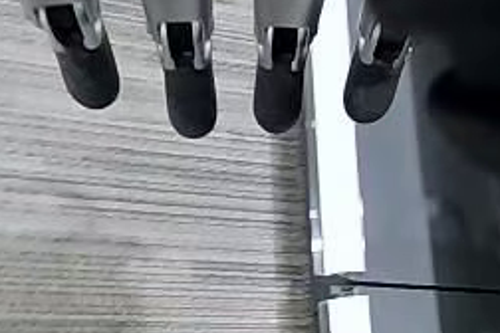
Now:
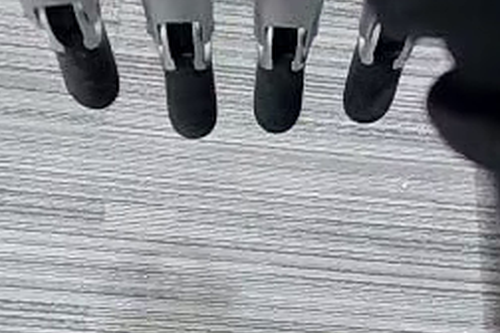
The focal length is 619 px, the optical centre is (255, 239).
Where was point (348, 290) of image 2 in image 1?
[140, 220]
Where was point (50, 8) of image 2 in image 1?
on the gripper
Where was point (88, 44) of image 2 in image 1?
on the gripper
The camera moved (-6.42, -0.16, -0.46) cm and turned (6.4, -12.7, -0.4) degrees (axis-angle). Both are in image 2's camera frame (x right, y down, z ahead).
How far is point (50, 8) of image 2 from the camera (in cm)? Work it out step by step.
In image 1: it moves with the camera, so can't triangulate
Estimated depth: about 13.2 cm
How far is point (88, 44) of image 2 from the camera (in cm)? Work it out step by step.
In image 1: it moves with the camera, so can't triangulate
Estimated depth: about 15.0 cm
